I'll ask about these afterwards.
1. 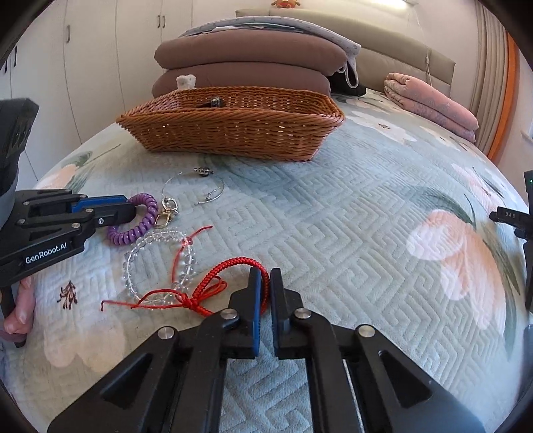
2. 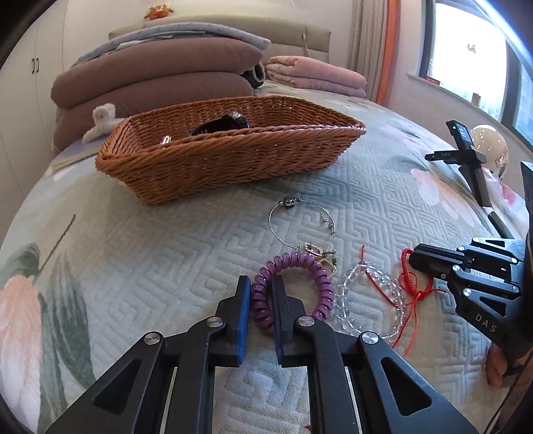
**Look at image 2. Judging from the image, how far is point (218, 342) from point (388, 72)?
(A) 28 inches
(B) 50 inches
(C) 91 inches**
C

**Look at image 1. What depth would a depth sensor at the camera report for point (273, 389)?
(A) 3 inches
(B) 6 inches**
A

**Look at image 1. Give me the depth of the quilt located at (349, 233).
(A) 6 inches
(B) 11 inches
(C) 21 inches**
A

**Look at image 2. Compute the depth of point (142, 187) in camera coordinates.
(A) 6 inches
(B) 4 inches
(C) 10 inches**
A

